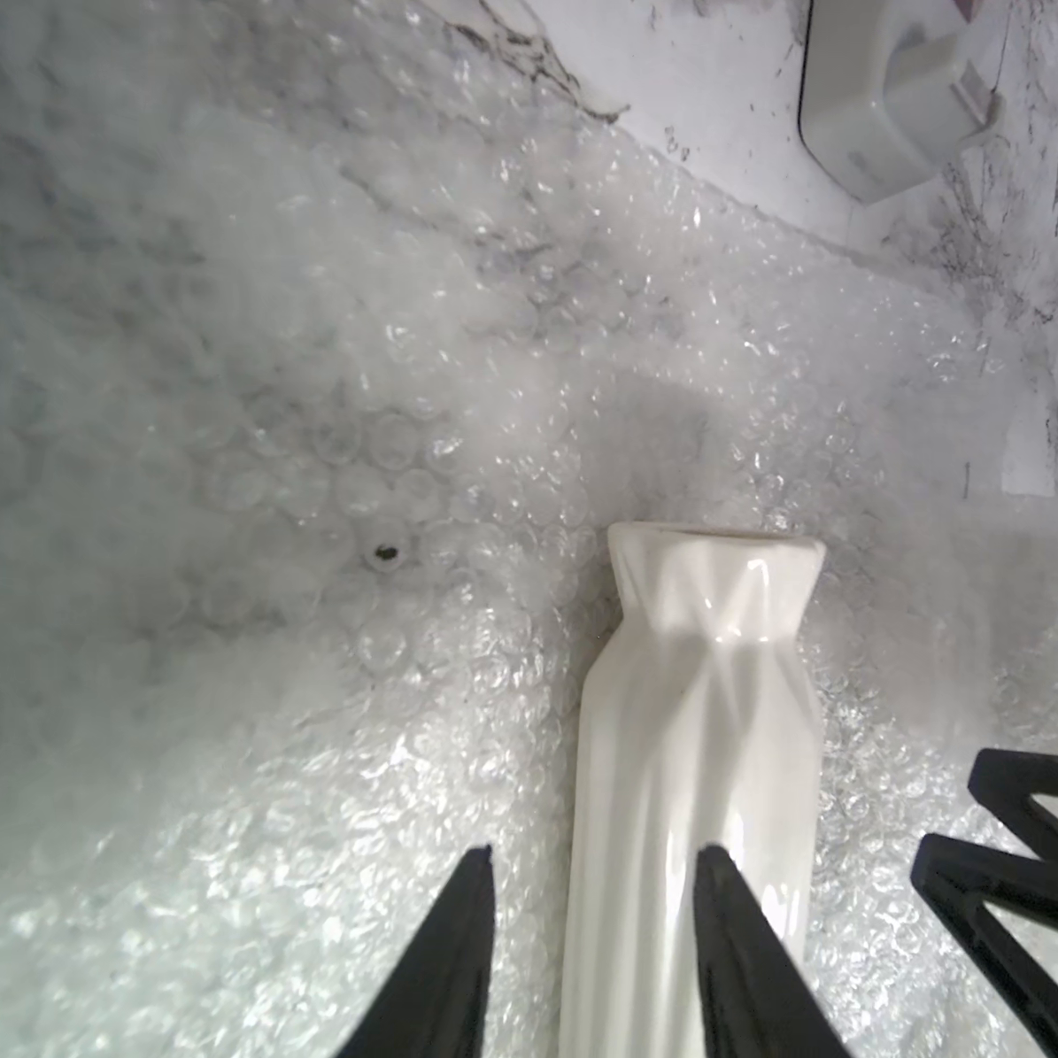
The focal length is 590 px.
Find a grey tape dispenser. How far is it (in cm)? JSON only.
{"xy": [902, 102], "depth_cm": 17.3}
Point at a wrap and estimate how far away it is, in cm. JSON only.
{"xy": [266, 735], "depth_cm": 11.6}
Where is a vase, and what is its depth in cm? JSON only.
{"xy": [706, 698], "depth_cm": 12.3}
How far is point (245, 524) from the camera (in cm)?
10.9
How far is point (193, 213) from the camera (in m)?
0.099
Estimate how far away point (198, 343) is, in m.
0.101
